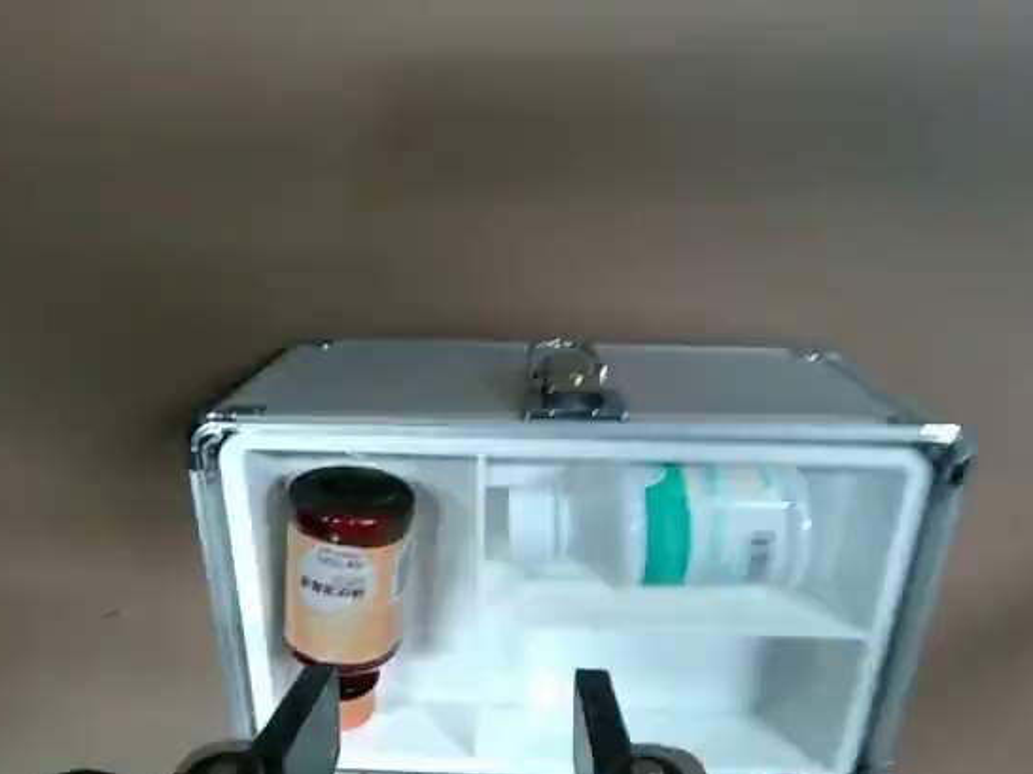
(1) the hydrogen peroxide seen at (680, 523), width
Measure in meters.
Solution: 0.040
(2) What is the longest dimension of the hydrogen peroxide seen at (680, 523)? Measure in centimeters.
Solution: 9.8
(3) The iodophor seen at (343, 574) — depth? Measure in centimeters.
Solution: 24.4
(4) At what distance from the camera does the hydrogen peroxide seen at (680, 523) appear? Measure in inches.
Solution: 9.3
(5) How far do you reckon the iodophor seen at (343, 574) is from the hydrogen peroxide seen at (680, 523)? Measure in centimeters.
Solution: 11.2
